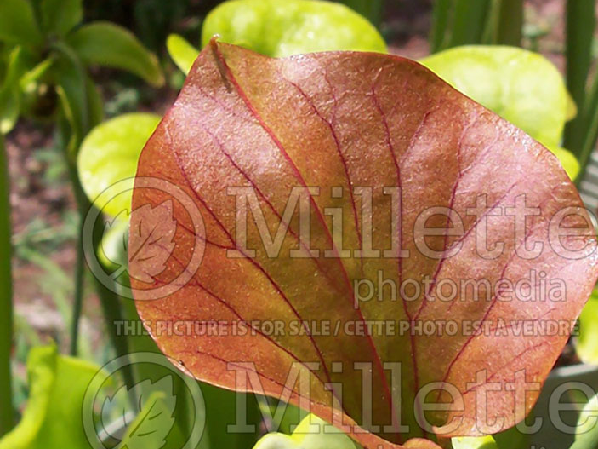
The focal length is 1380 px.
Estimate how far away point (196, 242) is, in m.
0.234
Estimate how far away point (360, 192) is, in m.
0.242
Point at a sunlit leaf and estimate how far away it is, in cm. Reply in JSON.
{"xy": [379, 286], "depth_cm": 24.7}
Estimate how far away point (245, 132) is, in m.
0.236
